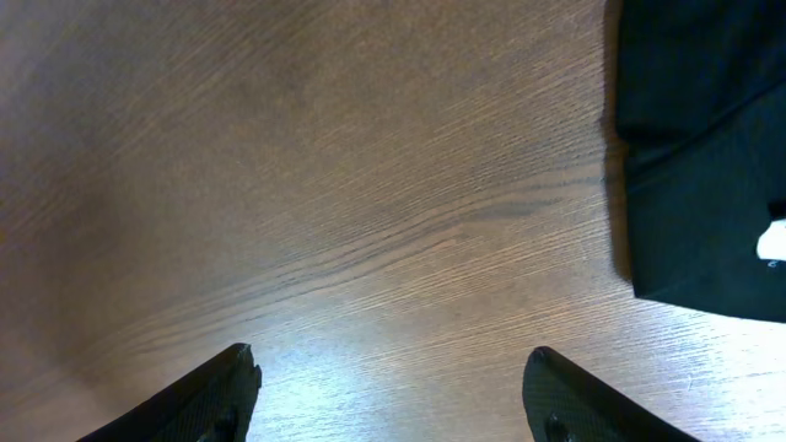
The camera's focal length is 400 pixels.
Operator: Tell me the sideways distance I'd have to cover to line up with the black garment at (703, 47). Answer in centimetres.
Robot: right: 15.0
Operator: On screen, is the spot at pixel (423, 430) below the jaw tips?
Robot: yes
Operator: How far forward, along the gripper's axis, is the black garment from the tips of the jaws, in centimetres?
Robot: 13.6
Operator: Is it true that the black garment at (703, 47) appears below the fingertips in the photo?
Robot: no
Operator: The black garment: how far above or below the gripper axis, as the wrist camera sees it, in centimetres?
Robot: up: 6.8
